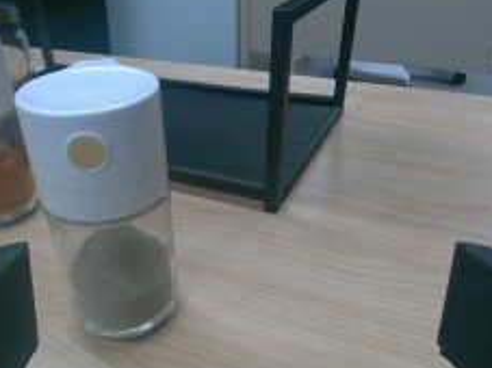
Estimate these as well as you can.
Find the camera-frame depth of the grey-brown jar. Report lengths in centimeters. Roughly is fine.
In camera coordinates, the grey-brown jar has a depth of 21 cm.
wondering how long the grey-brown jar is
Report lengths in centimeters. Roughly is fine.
In real life, the grey-brown jar is about 14 cm long.
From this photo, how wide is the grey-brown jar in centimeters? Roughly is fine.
The breadth of the grey-brown jar is about 6 cm.
